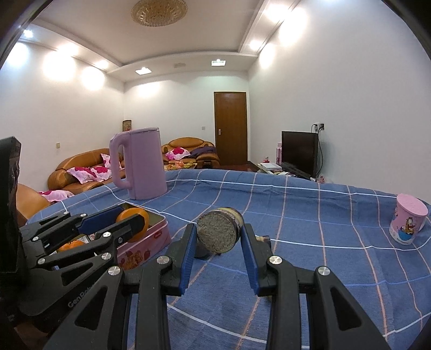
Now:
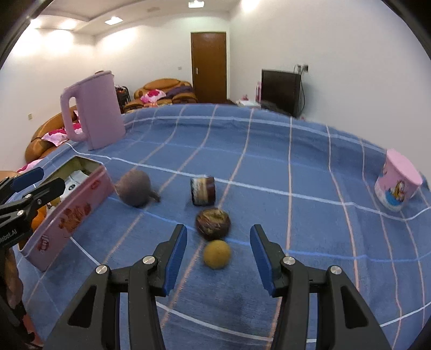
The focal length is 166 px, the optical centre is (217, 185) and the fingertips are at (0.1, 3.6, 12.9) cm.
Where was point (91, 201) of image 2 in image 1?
[151, 248]
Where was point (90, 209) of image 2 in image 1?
[149, 255]
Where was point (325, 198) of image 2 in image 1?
[350, 246]
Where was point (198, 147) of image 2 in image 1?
[244, 210]
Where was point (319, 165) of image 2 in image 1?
[343, 220]
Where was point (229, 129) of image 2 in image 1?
[267, 195]
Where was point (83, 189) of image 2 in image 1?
[147, 237]
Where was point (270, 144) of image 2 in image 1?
[303, 207]
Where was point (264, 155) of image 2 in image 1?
[299, 217]
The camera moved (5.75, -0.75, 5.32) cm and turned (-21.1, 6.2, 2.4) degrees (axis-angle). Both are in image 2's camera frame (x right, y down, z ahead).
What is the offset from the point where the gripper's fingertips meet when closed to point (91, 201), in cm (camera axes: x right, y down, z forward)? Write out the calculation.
Match in image 1: (151, 248)
Lens distortion: too large to triangulate
Depth ~ 19.3 cm
Right of the camera ~ -18.6 cm
Down from the camera ~ 2.4 cm
From the fingertips = (right, down, depth) - fingertips = (-18.6, 2.4, 19.3) - (0.1, 3.6, 12.9) = (-18.7, -1.2, 6.4) cm
Between the fingers? no
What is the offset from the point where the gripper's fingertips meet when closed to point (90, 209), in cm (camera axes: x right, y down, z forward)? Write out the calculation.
Match in image 1: (149, 255)
Lens distortion: too large to triangulate
Depth ~ 19.3 cm
Right of the camera ~ -18.9 cm
Down from the camera ~ 3.6 cm
From the fingertips = (right, down, depth) - fingertips = (-18.9, 3.6, 19.3) - (0.1, 3.6, 12.9) = (-19.0, 0.0, 6.4) cm
Between the fingers? no
